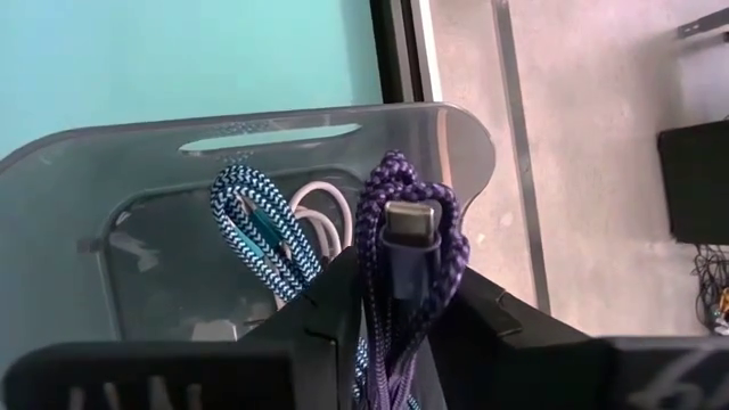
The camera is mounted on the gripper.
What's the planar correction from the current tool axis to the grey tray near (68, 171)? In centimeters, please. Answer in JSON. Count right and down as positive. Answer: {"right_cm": -7.4, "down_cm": -3.5}
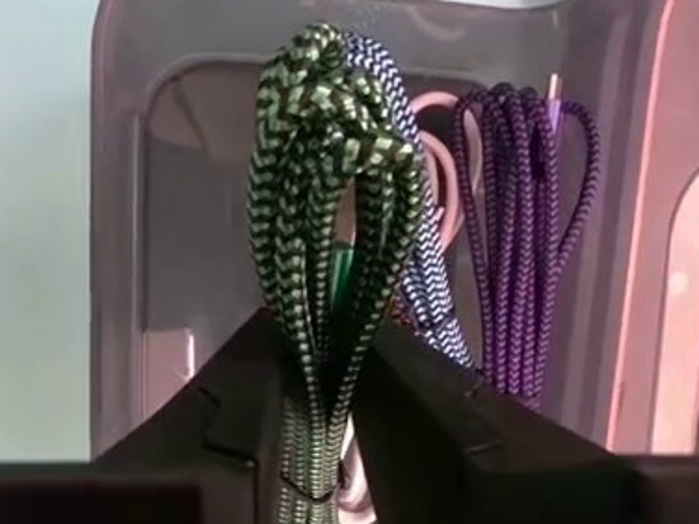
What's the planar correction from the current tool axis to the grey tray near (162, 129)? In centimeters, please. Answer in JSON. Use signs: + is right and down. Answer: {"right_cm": -4.1, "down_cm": -2.5}
